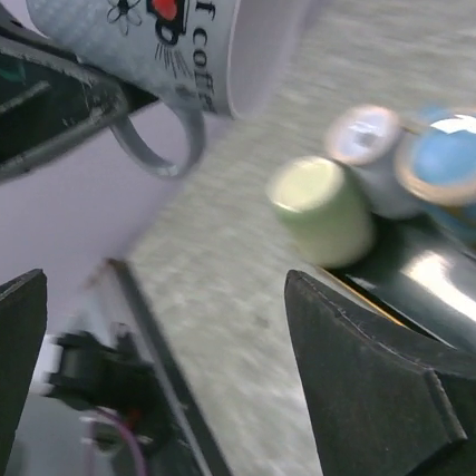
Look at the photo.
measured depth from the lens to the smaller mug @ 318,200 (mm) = 425
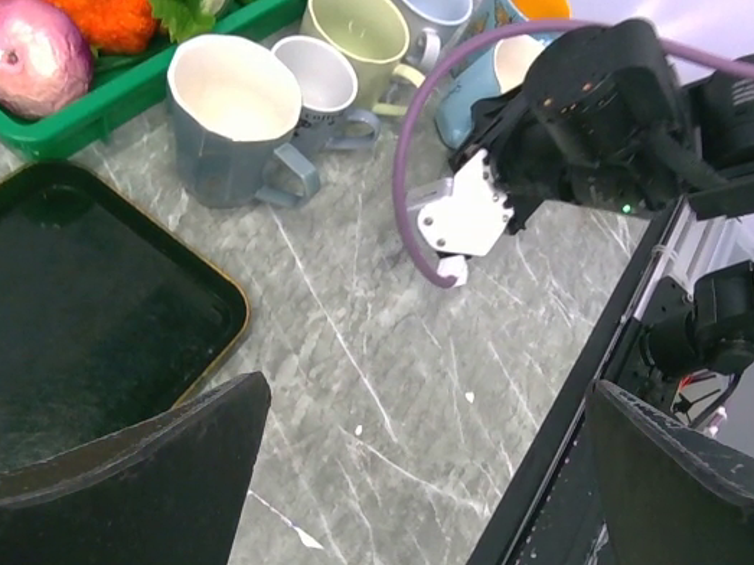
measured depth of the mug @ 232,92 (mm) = 388
